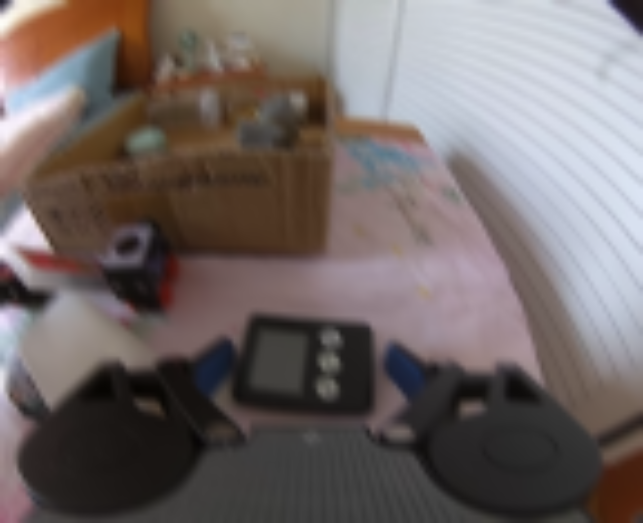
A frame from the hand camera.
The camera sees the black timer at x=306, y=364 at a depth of 14.6 centimetres.
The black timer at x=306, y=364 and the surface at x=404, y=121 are 63.5 centimetres apart.
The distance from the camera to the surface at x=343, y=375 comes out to 14.2 centimetres.
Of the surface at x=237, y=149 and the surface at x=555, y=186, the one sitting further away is the surface at x=555, y=186.
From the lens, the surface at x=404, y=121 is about 59.5 centimetres away.
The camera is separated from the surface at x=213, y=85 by 31.1 centimetres.
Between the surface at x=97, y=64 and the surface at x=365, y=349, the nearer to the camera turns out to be the surface at x=365, y=349.
